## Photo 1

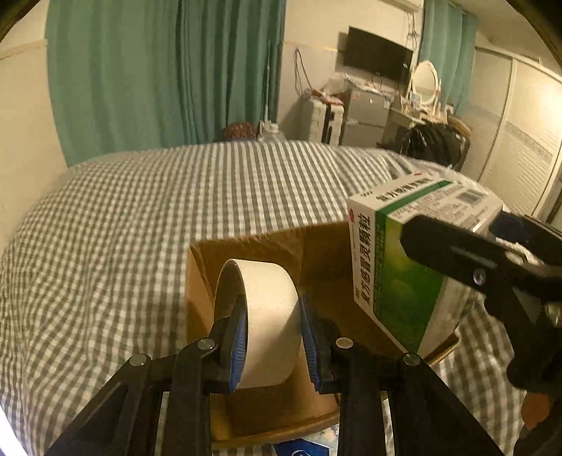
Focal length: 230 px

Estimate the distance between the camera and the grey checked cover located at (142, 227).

35.5 cm.

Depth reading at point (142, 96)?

96.7 cm.

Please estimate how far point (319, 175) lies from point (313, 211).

12.1 cm.

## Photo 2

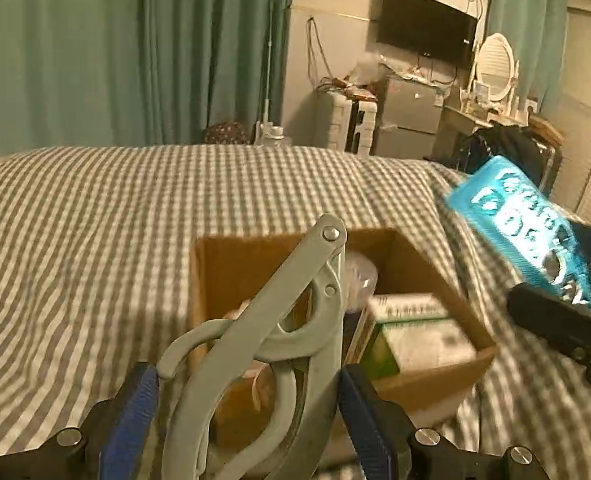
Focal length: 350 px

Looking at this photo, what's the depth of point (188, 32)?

189.1 cm.

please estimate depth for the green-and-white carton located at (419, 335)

24.6 cm.

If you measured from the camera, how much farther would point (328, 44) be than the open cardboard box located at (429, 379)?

181.3 cm.

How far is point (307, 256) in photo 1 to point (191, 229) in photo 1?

20.7 cm.

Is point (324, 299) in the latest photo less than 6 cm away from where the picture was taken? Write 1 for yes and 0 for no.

0

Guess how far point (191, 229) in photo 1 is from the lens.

36.5 cm.

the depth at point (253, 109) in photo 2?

225.4 cm.

